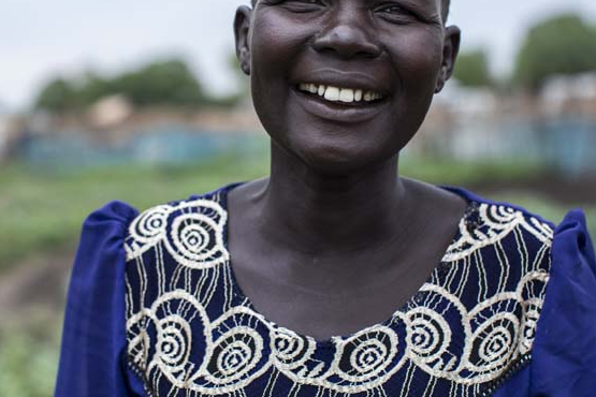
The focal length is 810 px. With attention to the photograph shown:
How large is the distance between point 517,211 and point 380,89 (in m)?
0.34

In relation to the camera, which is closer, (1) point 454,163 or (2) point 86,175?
(1) point 454,163

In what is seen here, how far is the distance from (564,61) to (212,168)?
893 centimetres

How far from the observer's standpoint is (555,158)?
48.9 feet

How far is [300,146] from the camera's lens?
4.00 ft

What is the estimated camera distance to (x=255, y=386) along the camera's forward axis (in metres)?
1.23

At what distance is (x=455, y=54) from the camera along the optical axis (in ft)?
4.42

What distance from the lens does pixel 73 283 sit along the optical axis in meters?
1.39

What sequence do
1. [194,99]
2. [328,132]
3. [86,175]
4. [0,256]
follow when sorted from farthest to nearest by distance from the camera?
[194,99], [86,175], [0,256], [328,132]

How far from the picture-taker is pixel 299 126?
3.99 feet

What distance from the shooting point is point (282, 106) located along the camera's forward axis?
1.23 m

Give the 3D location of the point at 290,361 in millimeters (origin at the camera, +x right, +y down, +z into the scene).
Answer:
(-12, 245, 1234)

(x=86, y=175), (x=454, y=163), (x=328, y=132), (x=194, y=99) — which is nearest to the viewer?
(x=328, y=132)

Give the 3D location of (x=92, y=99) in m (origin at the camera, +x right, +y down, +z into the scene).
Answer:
(-9.86, -4.77, 38.16)

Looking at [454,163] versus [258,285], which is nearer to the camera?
[258,285]

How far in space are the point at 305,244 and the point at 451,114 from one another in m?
17.0

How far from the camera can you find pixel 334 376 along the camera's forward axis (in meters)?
1.22

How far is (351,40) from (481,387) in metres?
0.54

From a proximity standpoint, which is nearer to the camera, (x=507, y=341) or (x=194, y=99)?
(x=507, y=341)

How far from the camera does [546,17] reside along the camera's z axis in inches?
914

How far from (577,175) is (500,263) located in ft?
45.1

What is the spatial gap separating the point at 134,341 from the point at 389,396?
0.42m

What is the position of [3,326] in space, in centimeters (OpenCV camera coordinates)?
(-249, 109, 674)
